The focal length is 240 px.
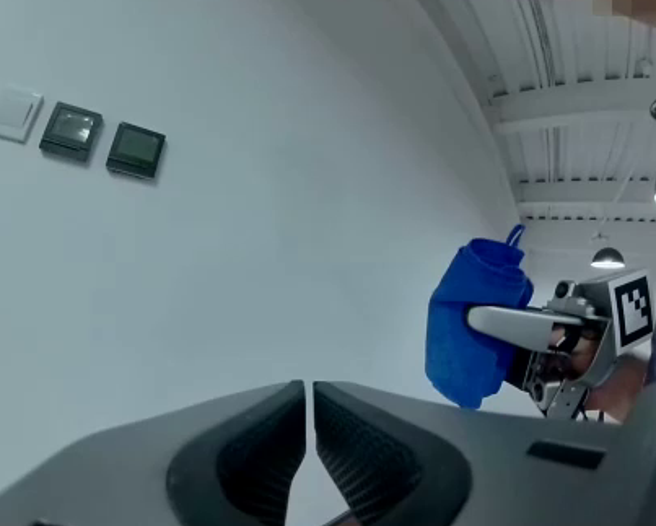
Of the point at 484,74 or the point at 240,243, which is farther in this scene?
the point at 484,74

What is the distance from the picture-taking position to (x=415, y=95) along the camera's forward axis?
971 mm

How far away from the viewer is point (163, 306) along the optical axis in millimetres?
379

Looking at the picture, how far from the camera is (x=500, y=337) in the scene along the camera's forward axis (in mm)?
192

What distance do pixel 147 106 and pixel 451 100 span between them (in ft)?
5.335

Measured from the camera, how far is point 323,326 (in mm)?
636

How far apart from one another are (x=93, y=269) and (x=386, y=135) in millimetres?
909

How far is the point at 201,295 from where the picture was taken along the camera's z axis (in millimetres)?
426

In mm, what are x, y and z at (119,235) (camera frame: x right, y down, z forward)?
(-347, -47, 326)

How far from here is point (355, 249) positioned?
0.712 meters

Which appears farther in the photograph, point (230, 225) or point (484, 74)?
point (484, 74)

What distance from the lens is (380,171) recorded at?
784mm

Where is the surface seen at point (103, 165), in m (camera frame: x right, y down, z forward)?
(-0.374, -0.167, 0.299)

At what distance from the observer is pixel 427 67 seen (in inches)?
42.78

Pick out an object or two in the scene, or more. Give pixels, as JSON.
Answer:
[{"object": "dark panels", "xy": [72, 131]}]

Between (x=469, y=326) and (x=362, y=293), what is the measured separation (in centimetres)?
53.5

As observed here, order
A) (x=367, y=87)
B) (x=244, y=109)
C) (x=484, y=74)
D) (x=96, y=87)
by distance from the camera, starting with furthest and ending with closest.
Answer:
(x=484, y=74) > (x=367, y=87) > (x=244, y=109) > (x=96, y=87)

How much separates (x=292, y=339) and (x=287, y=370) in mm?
79
